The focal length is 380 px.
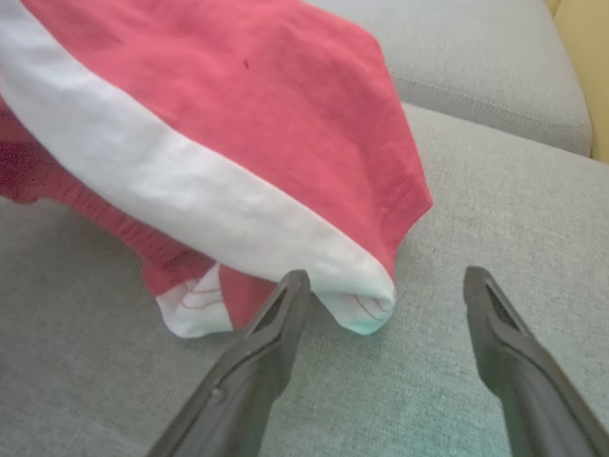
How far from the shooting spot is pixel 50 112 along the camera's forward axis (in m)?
0.13

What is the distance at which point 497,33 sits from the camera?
24.70 inches

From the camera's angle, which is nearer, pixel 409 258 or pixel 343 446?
pixel 343 446

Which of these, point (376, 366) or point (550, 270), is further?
point (550, 270)

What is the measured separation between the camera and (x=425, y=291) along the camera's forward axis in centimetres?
16.8

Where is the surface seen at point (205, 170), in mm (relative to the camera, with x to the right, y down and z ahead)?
(-29, -18, 126)

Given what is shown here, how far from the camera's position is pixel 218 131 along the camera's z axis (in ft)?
0.43

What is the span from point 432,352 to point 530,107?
45.7 centimetres

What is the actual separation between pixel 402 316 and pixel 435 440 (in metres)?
0.05

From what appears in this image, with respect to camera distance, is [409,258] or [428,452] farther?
[409,258]

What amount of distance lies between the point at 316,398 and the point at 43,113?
123 millimetres

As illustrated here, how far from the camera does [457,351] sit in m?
0.15

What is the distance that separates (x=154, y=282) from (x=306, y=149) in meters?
0.08

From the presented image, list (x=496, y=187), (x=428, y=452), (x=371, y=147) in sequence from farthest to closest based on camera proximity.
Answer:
1. (x=496, y=187)
2. (x=371, y=147)
3. (x=428, y=452)

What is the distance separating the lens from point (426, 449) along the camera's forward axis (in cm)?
12.2

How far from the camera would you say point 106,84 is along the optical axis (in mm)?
129

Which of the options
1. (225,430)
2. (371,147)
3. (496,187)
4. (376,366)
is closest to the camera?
(225,430)

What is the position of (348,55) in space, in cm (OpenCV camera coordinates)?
(1.8, -7.2, 16.3)

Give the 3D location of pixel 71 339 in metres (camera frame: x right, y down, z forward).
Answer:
(-0.084, 0.041, 0.155)

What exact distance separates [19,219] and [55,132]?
0.309 ft

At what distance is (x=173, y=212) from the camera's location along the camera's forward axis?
4.91 inches

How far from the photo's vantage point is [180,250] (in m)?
0.16

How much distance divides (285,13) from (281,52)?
0.02 meters
